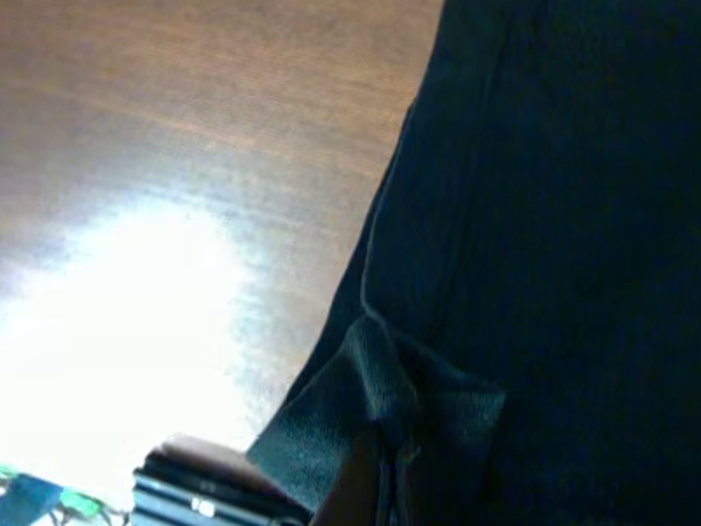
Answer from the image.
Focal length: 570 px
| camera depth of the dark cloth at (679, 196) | 19.6 centimeters. |
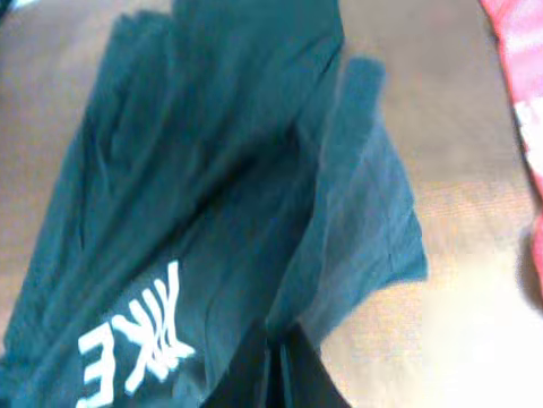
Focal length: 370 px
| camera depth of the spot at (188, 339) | 36.6 centimeters. |
